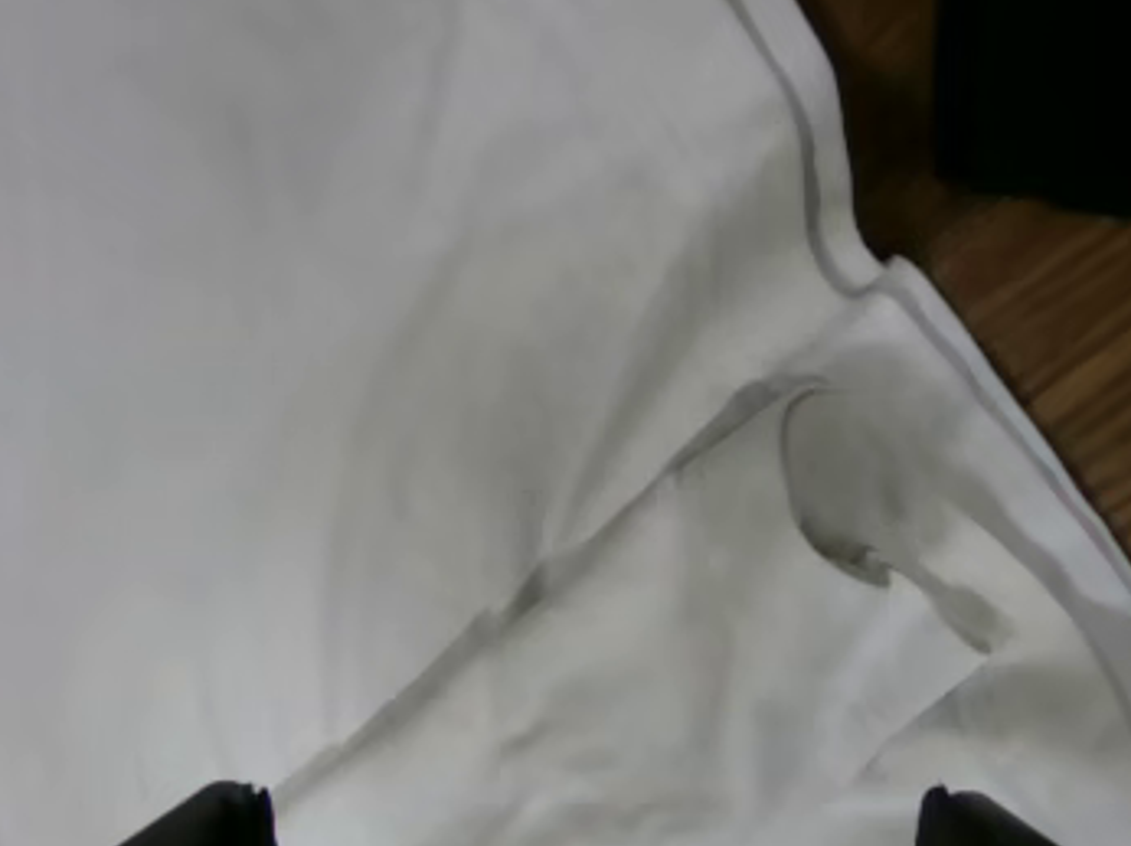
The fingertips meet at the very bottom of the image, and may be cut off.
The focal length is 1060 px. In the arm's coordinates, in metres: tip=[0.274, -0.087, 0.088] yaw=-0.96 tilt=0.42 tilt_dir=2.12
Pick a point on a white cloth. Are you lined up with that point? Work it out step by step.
White cloth: pixel (236, 240)
Where the gripper would land: (842, 444)
Error right in the image ~ -0.129 m
Error up in the image ~ 0.022 m
Image right, in the arm's axes = (cos(yaw), sin(yaw)) = (cos(-0.96), sin(-0.96)) = (0.574, -0.819)
Image up, in the arm's axes = (-sin(yaw), cos(yaw)) = (0.819, 0.574)
Move = error right * image right + error up * image up = -0.129 * (0.574, -0.819) + 0.022 * (0.819, 0.574) = (-0.056, 0.118) m
Target = tip + move = (0.274, -0.087) + (-0.056, 0.118) = (0.218, 0.031) m
Length of the move = sqrt((-0.056)**2 + 0.118**2) = 0.131 m
Lined up (within 0.02 m)? 0.131 >= 0.02, so no
